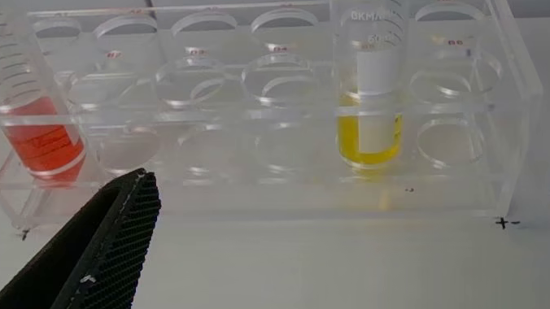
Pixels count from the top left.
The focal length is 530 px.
Measured from the camera, the closer of the spot at pixel (x=250, y=301) and the spot at pixel (x=219, y=137) is the spot at pixel (x=250, y=301).
Of the spot at pixel (x=325, y=152) and the spot at pixel (x=339, y=76), the one in front from the camera's view is the spot at pixel (x=339, y=76).
In camera coordinates, the spot at pixel (x=202, y=286) has a depth of 23.0 centimeters.
